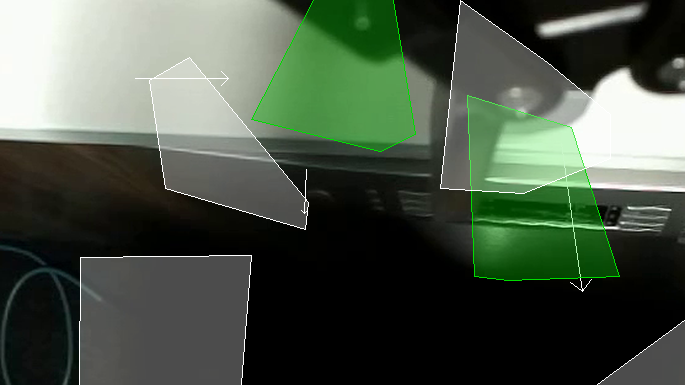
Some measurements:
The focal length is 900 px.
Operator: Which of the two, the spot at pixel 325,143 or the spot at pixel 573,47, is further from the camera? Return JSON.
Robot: {"estimate": "spot at pixel 325,143"}
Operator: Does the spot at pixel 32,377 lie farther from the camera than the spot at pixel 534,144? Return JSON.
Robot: {"estimate": true}
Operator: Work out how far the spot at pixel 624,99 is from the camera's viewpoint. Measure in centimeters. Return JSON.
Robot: {"estimate_cm": 54.1}
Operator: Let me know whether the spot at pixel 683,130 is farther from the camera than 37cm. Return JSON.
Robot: {"estimate": true}
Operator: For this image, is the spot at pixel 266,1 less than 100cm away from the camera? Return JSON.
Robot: {"estimate": true}
